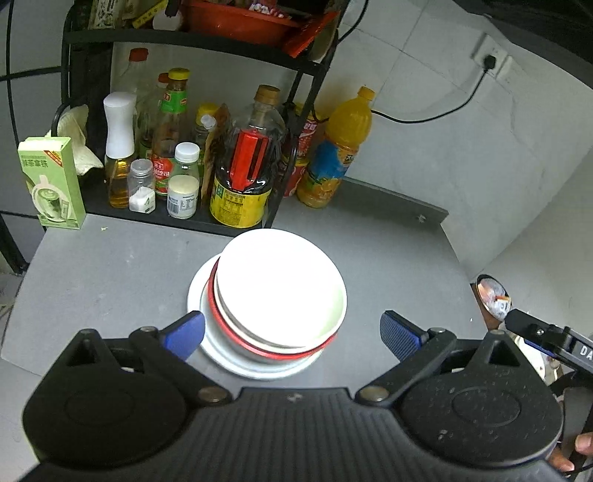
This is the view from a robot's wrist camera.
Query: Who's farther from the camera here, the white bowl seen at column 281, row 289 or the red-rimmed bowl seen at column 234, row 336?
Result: white bowl
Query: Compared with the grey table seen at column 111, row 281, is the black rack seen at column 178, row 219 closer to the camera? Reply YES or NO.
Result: NO
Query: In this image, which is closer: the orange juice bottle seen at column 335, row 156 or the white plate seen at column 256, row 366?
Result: white plate
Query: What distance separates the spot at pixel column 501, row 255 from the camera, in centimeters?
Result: 103.3
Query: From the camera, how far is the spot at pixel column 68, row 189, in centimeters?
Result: 30.4
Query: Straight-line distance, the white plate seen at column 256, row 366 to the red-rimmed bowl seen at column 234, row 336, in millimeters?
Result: 73
